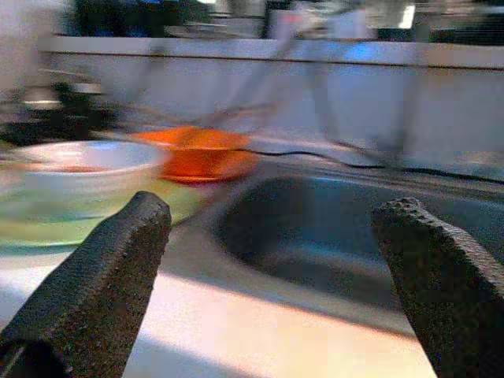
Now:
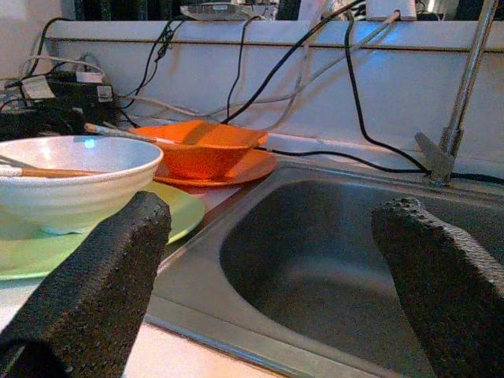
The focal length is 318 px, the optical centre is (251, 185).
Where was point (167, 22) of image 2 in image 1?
[158, 39]
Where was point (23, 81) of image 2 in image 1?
[27, 92]
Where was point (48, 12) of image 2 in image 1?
[45, 28]
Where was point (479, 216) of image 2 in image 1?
[424, 202]
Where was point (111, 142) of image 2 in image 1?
[118, 146]
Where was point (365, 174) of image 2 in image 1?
[333, 170]
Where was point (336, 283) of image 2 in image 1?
[311, 264]
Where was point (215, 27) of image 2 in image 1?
[201, 44]
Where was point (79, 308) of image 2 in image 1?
on the gripper
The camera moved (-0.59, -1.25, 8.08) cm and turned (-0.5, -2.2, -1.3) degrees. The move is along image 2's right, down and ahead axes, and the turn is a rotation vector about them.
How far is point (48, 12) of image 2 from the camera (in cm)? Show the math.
In image 1: (45, 28)
Lens distortion: small
Corrected for the turn = (45, 28) rotated by (0.5, 2.2, 1.3) degrees = (65, 24)
Shift in x = 65 - 48 = 17 px
Pixels from centre = 65 - 251 = -186 px
Depth = (focal length * move right - pixels from centre * move ahead) / shift = (318 * (-0.59) - (-186) * 8.08) / 17 = (-187.62 - (-1502.88)) / 17 = 1315.26 / 17 = 77.4 cm
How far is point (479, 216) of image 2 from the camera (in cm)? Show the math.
In image 1: (424, 202)
Lens distortion: small
Corrected for the turn = (424, 202) rotated by (0.5, 2.2, 1.3) degrees = (440, 204)
Shift in x = 440 - 479 = -39 px
Pixels from centre = 440 - 251 = 189 px
Depth = (focal length * move right - pixels from centre * move ahead) / shift = (318 * (-0.59) - 189 * 8.08) / (-39) = (-187.62 - 1527.12) / (-39) = -1714.74 / (-39) = 44.0 cm
